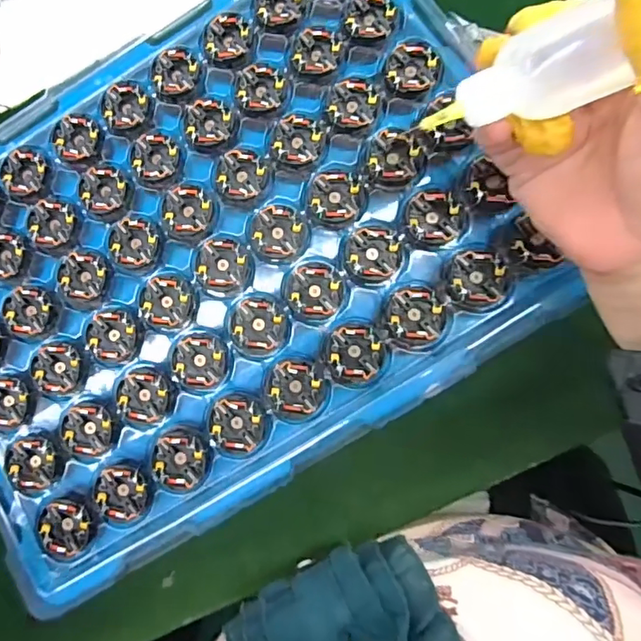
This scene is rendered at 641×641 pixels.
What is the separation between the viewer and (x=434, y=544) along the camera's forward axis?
28.9 cm

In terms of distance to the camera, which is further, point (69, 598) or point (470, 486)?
point (470, 486)

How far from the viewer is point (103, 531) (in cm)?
28.0

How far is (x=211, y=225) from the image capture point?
0.281 m

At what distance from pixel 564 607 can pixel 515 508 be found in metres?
0.162

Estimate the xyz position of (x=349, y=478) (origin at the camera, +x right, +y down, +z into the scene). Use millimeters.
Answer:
(11, 90, 319)

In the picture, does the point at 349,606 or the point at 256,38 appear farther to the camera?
the point at 256,38

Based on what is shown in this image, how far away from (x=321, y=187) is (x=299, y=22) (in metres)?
0.107

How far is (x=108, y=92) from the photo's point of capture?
27.4cm

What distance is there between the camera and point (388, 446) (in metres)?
0.320

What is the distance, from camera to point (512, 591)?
23.9cm

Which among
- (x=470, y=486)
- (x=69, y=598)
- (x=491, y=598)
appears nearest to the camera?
(x=491, y=598)

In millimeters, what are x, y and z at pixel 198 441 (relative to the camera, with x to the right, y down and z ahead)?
(-72, 66, 283)

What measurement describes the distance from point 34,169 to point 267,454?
0.224 metres

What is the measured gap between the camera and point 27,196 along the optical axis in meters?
0.273

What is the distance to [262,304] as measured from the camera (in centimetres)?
27.9

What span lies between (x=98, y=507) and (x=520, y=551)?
0.696ft

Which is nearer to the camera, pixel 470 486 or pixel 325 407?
pixel 325 407

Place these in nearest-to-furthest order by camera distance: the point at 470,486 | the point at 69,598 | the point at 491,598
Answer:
the point at 491,598, the point at 69,598, the point at 470,486

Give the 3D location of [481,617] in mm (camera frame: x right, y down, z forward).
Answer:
(59, 115, 236)

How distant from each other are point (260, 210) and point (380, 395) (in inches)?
4.85

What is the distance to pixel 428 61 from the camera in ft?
0.937

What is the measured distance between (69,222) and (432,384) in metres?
0.230
